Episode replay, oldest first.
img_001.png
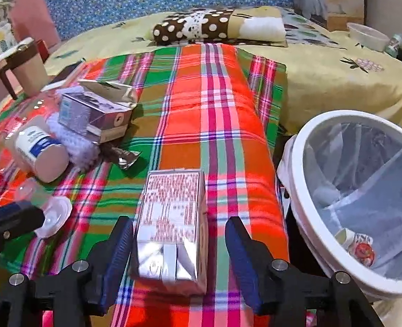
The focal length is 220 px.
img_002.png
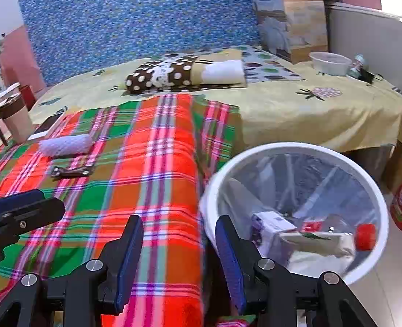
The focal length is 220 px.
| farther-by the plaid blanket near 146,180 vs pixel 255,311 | 25 centimetres. |
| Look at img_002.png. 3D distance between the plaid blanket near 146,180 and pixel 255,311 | 27 centimetres. |
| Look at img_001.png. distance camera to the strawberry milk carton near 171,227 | 12 centimetres. |
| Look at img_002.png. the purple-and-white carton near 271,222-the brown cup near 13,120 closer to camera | The purple-and-white carton. |
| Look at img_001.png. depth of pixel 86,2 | 107 centimetres. |
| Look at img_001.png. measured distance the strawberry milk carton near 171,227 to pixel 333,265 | 13 centimetres. |
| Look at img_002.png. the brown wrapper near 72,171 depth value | 34 centimetres. |
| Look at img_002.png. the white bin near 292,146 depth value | 34 centimetres. |
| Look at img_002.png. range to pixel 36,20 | 107 centimetres. |
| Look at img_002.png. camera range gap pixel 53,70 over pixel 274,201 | 93 centimetres. |
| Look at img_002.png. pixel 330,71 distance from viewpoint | 90 centimetres. |
